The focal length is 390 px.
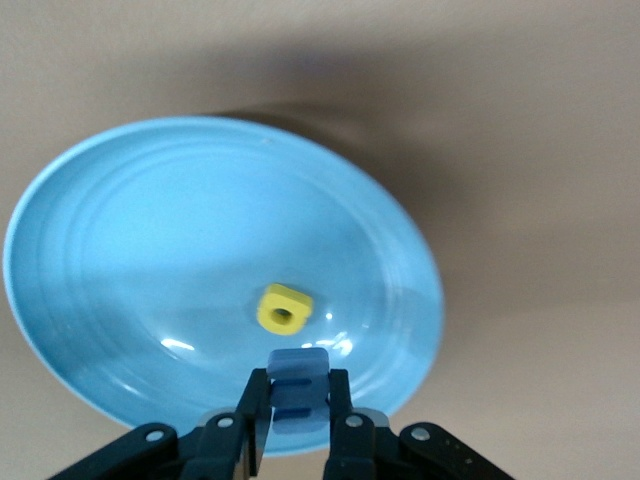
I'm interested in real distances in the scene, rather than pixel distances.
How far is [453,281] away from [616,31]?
120 millimetres

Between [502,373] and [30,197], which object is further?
[502,373]

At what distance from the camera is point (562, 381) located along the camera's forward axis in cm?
23.3

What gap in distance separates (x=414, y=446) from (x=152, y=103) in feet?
0.507

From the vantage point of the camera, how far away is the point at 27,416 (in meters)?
0.253

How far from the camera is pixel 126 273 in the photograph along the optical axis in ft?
0.619

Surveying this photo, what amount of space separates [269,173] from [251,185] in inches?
0.40

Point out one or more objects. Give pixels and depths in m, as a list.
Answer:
- blue plate (110, 250): 0.182 m

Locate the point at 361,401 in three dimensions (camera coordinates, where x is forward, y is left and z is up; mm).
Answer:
(215, -21, -88)

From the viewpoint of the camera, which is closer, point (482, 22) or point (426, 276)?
point (482, 22)

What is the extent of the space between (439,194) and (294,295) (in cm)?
8.3

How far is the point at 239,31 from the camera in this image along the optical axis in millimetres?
143

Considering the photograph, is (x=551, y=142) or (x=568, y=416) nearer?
(x=551, y=142)

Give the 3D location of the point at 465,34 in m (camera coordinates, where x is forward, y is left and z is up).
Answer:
(0.143, -0.053, 0.078)

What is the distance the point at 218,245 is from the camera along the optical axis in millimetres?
181

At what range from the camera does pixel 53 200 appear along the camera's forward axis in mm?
156

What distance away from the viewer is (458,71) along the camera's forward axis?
0.149m

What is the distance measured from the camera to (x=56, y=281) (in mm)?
181
